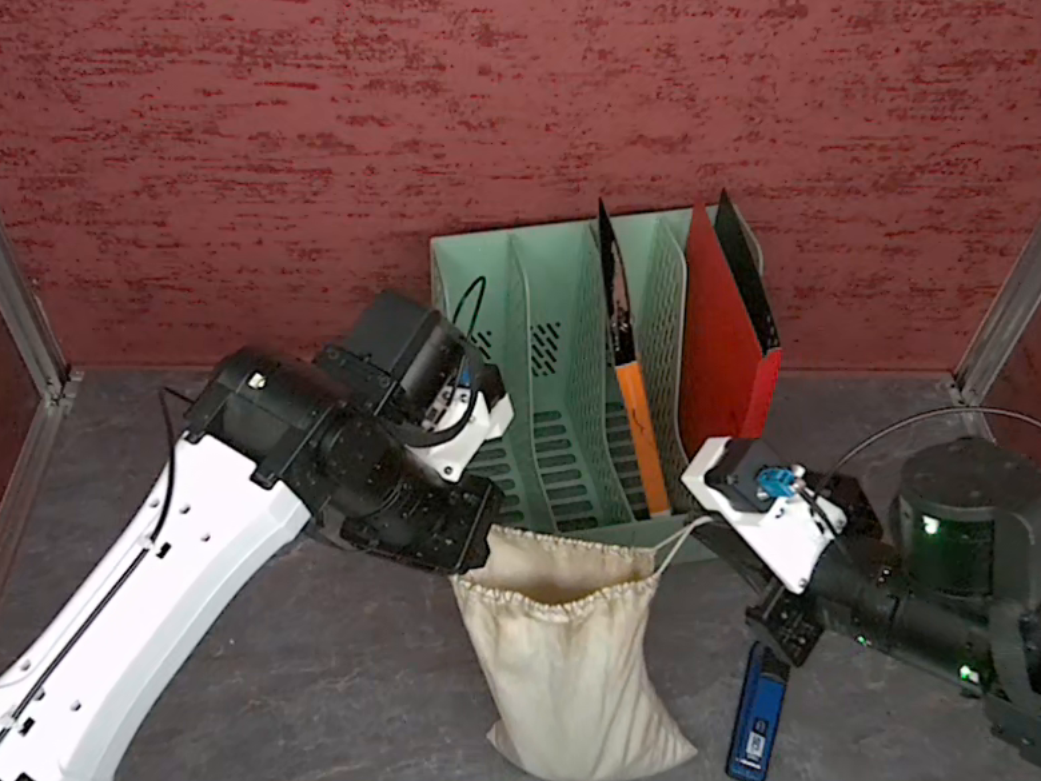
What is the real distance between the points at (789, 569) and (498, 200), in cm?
65.2
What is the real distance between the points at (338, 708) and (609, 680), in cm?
34.3
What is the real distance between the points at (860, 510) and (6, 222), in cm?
97.4
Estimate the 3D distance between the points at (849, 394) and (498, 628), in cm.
73.8
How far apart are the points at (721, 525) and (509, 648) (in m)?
0.189
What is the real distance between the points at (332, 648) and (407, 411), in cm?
49.3
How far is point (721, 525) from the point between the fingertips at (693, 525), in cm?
3.1
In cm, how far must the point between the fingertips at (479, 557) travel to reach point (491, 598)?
5.5
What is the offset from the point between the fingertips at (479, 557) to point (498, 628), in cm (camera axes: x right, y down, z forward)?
1.3, 4.8, -2.6
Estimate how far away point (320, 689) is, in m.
0.961
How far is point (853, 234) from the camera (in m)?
1.105
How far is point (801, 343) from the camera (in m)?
1.239
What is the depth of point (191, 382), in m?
1.229
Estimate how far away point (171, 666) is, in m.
0.471
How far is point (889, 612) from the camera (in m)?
0.501
